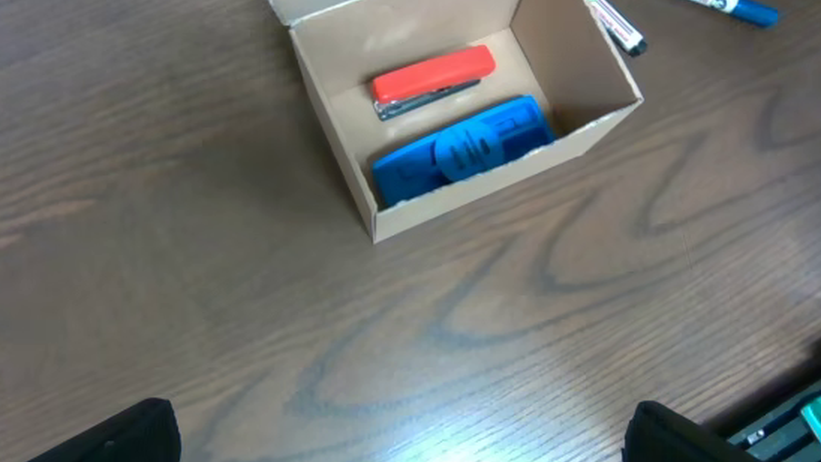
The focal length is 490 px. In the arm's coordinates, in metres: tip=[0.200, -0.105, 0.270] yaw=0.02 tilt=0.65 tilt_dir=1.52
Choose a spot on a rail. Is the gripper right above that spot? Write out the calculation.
Rail: at (763, 429)
Spot straight below the gripper: (375, 370)
Error right in the picture ≈ 0.288 m
Error up in the picture ≈ -0.042 m
Picture right, in the arm's axes = (cos(yaw), sin(yaw)) = (cos(0.02), sin(0.02)) = (1.000, 0.020)
Picture up, in the arm's axes = (-sin(yaw), cos(yaw)) = (-0.020, 1.000)
Move = error right × picture right + error up × picture up = 0.288 × (1.000, 0.020) + (-0.042) × (-0.020, 1.000) = (0.289, -0.036) m
Goal = tip + move = (0.200, -0.105) + (0.289, -0.036) = (0.489, -0.141) m
Length of the move = √(0.289² + (-0.036)²) = 0.291 m
Lined up (within 0.02 m)? 0.291 ≥ 0.02, so no
